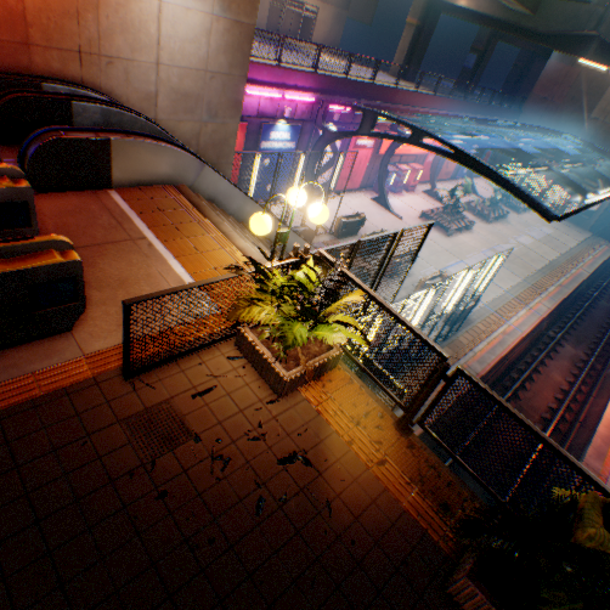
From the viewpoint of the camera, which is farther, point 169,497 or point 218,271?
point 218,271

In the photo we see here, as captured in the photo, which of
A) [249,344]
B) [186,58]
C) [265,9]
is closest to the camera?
[249,344]

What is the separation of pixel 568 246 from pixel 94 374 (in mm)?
37892

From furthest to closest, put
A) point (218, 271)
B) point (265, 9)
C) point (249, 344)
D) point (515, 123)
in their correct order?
point (515, 123), point (265, 9), point (218, 271), point (249, 344)

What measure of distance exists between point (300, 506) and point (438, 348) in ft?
7.67

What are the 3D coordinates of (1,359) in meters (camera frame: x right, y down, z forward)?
(-3.34, 0.59, 4.54)

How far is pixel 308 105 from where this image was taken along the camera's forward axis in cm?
2050

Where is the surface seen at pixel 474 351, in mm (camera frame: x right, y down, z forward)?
(7754, 2114, 17363)

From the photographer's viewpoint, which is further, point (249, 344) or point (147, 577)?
point (249, 344)

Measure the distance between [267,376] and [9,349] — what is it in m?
2.94

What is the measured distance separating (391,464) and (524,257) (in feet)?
91.8

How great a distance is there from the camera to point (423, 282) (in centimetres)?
1848

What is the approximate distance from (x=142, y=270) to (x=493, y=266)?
13082 mm

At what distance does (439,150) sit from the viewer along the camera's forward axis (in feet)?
52.8

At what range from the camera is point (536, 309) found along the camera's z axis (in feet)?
72.4

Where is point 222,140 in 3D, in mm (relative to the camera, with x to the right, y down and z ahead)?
(-2867, -5846, 13759)

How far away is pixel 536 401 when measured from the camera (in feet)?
58.3

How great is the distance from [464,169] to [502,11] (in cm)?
1301

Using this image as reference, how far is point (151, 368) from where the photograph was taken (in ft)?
15.8

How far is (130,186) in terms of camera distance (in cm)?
801

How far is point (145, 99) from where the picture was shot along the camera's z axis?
37.1 feet

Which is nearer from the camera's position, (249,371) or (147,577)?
(147,577)

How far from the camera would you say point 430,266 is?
73.8ft
